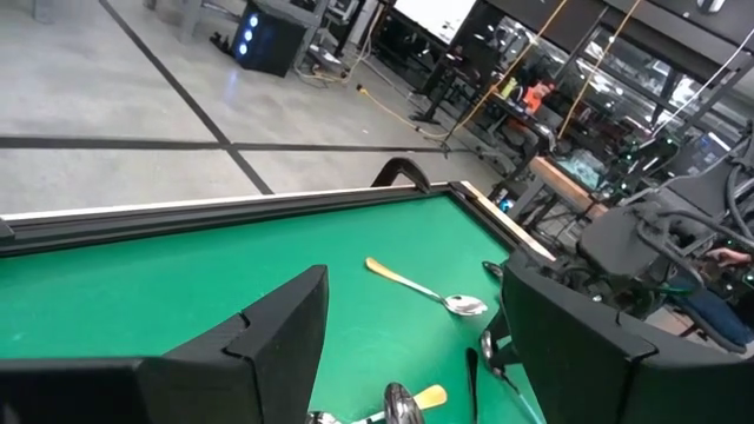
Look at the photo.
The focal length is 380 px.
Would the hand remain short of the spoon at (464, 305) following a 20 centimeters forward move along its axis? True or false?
True
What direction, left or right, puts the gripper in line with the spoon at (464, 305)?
right
